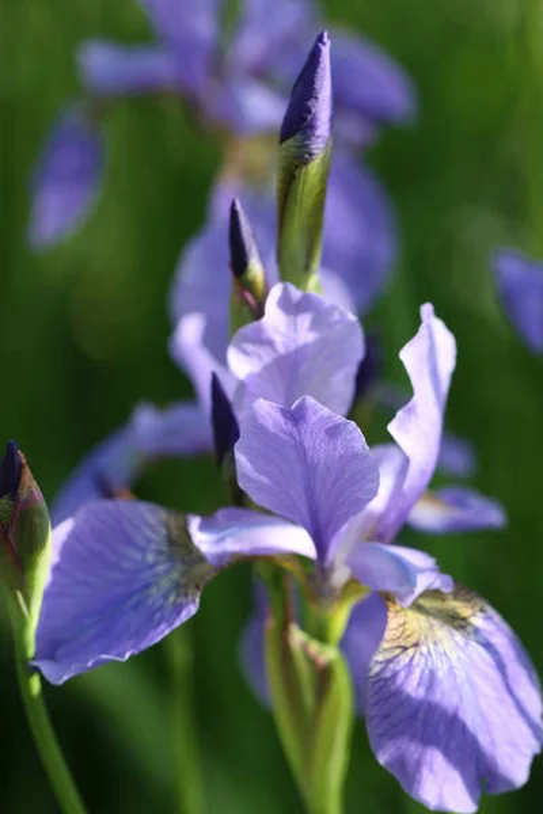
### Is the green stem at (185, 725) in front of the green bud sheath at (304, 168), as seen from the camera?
No

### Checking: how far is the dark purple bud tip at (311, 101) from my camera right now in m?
0.318 meters

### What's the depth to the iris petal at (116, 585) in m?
0.324 meters

